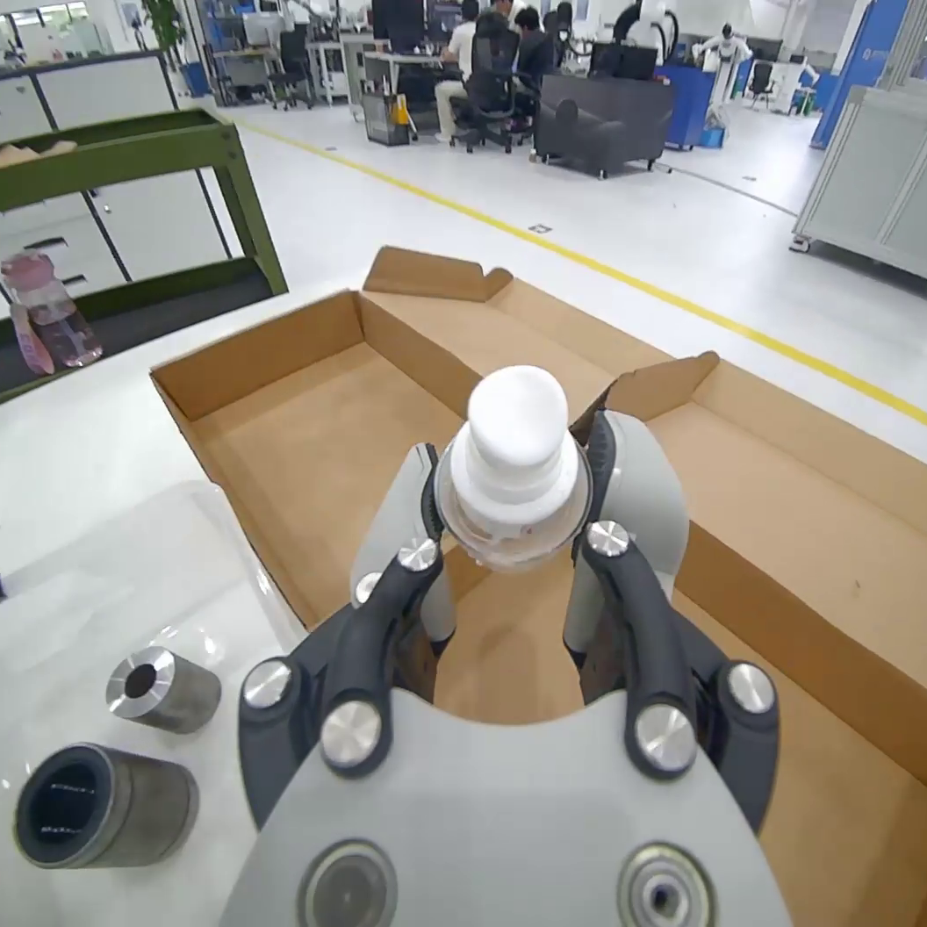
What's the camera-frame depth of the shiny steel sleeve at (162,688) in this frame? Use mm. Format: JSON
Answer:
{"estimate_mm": 215}
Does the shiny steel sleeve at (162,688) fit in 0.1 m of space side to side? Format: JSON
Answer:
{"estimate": true}
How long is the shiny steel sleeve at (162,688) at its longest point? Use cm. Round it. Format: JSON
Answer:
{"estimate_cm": 6}
